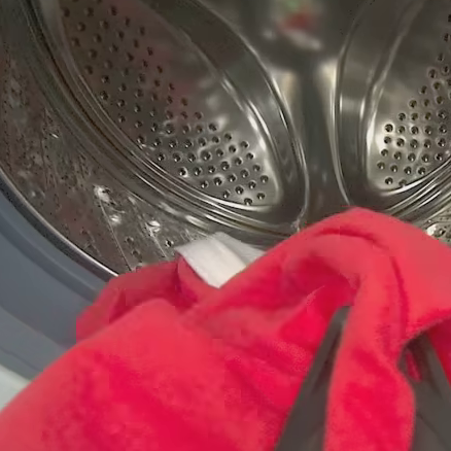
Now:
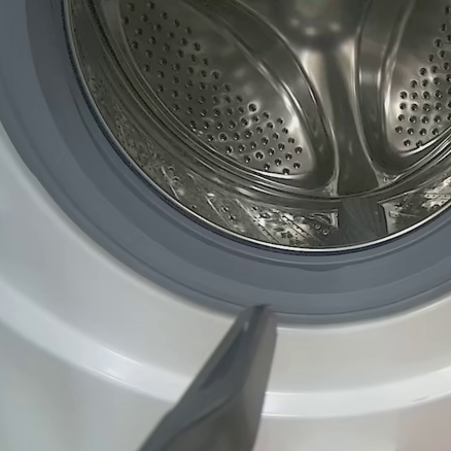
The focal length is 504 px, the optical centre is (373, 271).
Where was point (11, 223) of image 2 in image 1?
out of view
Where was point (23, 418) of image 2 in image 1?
out of view
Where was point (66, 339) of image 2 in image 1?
out of view
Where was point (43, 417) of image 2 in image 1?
out of view
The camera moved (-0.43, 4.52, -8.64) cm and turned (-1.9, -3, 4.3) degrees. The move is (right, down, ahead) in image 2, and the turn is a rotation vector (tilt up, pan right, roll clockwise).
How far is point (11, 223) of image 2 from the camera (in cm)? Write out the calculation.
Same point in image 1: out of view, so can't triangulate
Depth ≈ 29.4 cm
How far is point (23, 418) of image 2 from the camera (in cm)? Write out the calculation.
Same point in image 1: out of view, so can't triangulate
Depth ≈ 35.6 cm
